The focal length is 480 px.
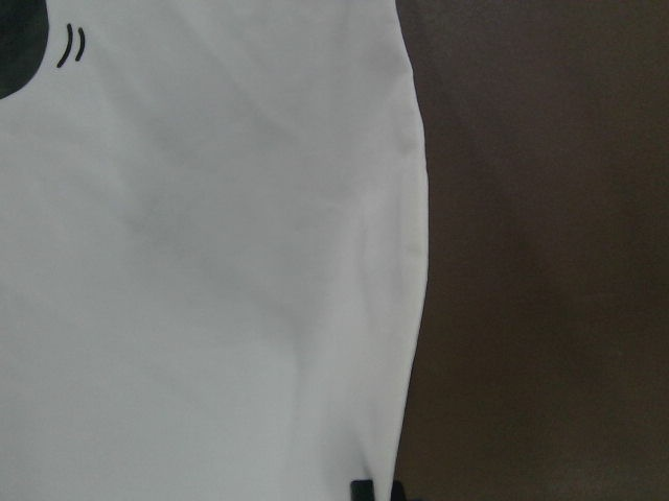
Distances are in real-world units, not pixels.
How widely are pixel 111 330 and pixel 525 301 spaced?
194 mm

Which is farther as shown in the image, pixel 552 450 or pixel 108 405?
pixel 108 405

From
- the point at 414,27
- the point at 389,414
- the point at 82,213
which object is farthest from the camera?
the point at 82,213

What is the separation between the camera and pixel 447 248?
8.36 inches

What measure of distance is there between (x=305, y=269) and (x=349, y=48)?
0.103m

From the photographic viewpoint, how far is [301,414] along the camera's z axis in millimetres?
212

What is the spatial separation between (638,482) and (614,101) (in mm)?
159

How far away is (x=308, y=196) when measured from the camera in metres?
0.223

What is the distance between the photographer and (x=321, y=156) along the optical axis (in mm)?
222

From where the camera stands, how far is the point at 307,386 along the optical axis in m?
0.213

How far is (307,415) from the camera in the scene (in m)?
0.211

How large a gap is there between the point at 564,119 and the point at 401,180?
0.242ft

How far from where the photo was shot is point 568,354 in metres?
0.203

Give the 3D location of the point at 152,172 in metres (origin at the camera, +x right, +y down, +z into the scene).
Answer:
(-0.099, -0.041, 0.261)

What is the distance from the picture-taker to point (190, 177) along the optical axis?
0.241 metres

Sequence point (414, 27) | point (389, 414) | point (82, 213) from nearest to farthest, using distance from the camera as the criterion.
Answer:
1. point (389, 414)
2. point (414, 27)
3. point (82, 213)

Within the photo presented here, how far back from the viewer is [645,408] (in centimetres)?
19.8

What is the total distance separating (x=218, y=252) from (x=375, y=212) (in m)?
0.077

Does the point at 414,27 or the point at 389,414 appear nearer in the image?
the point at 389,414

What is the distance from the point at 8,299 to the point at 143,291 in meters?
0.070

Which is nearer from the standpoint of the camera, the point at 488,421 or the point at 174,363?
the point at 488,421

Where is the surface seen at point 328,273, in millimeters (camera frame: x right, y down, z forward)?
(-3, 11, 216)

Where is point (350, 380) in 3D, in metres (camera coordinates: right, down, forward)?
(0.006, 0.055, 0.202)
